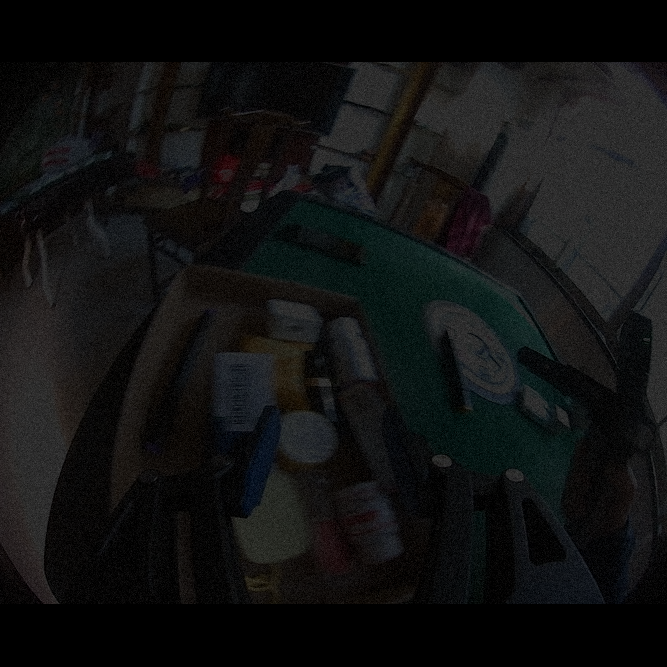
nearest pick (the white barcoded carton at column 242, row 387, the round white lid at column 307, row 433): white barcoded carton
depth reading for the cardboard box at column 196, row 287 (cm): 23.0
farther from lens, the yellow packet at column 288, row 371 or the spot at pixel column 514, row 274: spot at pixel column 514, row 274
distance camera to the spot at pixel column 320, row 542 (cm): 12.0
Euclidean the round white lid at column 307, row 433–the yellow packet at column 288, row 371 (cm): 5.1
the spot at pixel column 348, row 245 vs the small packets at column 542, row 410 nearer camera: small packets at column 542, row 410
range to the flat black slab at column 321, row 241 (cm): 42.7
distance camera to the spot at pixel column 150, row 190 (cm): 149.4
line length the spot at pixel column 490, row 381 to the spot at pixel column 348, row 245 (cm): 33.6
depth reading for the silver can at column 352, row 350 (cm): 23.1
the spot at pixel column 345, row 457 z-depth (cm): 19.2
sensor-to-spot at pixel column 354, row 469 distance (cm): 18.7
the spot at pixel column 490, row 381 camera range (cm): 33.0
